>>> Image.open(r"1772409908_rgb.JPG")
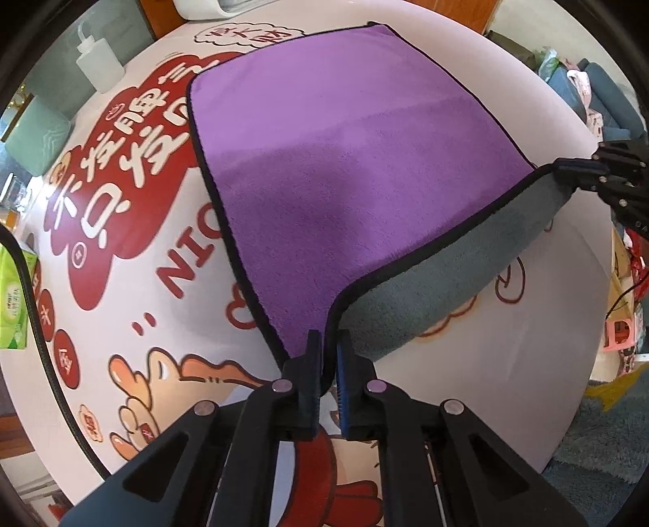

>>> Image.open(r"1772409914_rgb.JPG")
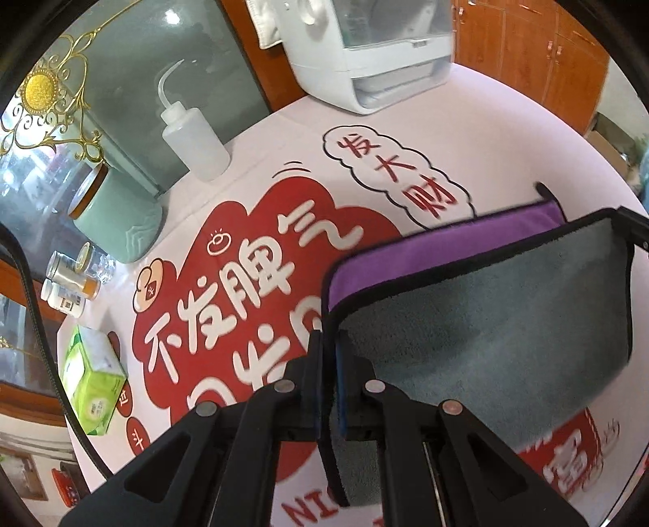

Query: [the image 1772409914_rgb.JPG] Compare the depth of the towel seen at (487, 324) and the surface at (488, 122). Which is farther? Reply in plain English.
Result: The surface at (488, 122) is the more distant one.
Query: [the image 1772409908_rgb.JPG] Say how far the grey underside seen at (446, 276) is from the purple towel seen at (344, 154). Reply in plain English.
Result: About 4.3 inches apart.
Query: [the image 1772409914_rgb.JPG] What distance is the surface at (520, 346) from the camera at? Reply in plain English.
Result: It's 5.7 inches away.
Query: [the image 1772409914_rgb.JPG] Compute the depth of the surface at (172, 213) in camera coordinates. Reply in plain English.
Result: About 12.6 inches from the camera.
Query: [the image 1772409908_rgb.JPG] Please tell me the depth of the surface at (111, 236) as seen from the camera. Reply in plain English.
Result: Estimated at 6.2 inches.
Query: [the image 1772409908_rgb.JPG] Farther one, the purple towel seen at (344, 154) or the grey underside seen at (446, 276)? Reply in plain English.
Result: The purple towel, I'd say.
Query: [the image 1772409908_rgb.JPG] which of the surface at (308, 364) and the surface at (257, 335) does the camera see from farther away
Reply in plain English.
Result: The surface at (257, 335), I'd say.
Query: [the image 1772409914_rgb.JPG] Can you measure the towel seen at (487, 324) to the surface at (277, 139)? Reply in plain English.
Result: Just about 13.7 inches.
